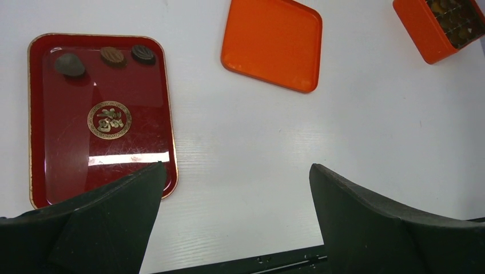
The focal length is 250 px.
If horizontal pixel positions are counted from the image's left edge, is the orange lid's value smaller or larger than the gripper's? -> Larger.
Coming at the orange lid from the side opposite the gripper: is that from the left or right in the image? -> Right.
